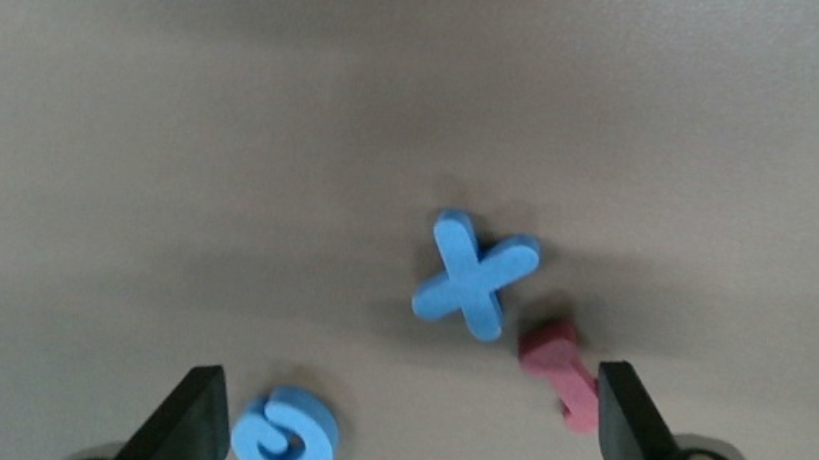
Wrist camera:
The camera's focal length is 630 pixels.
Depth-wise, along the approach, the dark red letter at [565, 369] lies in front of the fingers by 0.010 m.
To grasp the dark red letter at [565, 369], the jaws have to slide right.
